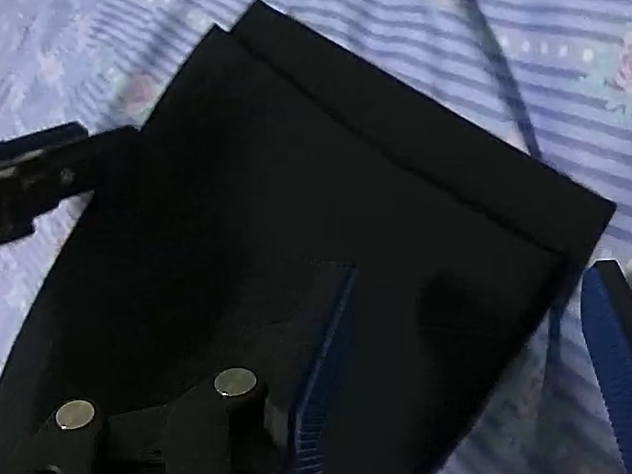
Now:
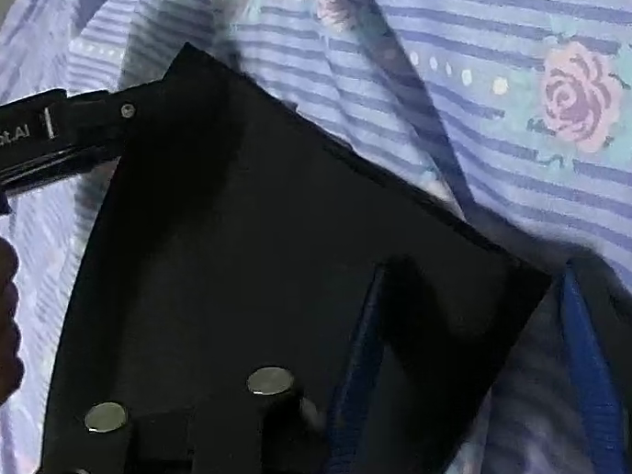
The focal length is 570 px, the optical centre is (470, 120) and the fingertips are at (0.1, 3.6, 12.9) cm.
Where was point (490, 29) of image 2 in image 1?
[587, 17]
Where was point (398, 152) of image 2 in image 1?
[484, 102]
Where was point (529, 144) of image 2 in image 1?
[602, 96]
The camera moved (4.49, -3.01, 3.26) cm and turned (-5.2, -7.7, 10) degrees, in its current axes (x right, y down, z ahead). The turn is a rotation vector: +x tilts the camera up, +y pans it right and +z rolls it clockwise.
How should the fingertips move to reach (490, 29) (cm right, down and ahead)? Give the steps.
Match in image 1: (587, 17)
Lens distortion: small
Without the rotation = (587, 17) rotated by (5.2, 7.7, -10) degrees = (647, -69)
Parallax in x = 647 - 490 = 157 px
Pixels from centre = 647 - 470 = 177 px
Depth = (focal length * move right - pixels from centre * move ahead) / parallax = (570 * 4.49 - 177 * 3.26) / 157 = (2559.3 - 577.02) / 157 = 1982.28 / 157 = 12.6 cm
Right of the camera = (x - centre x) * depth / focal length = (490 - 470) * 12.6 / 570 = 0.4 cm
Down from the camera = (y - centre y) * depth / focal length = (29 - 120) * 12.6 / 570 = -2.0 cm
Offset = (right, down, depth) - fingertips = (0.4, -2.0, 12.6) - (0.1, 3.6, 12.9) = (0.3, -5.6, -0.3) cm
Between the fingers? no
